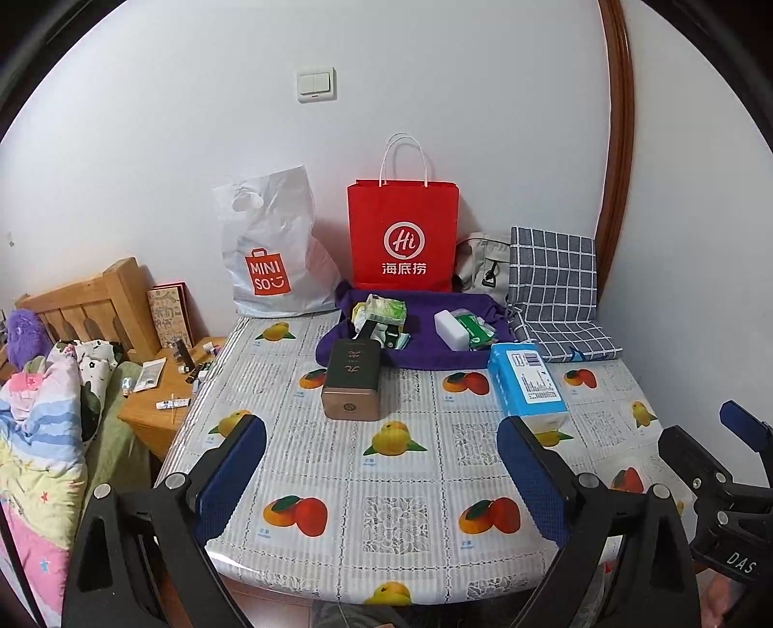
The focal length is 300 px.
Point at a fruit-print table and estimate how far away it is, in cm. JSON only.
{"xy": [396, 483], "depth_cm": 35.5}
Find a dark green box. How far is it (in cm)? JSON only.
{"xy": [351, 379], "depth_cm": 42.2}
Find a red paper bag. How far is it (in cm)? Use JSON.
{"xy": [404, 237], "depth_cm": 60.1}
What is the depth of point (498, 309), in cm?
63.8
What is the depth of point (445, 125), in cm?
55.4
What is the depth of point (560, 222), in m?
0.682
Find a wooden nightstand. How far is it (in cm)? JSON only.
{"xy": [149, 410], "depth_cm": 61.6}
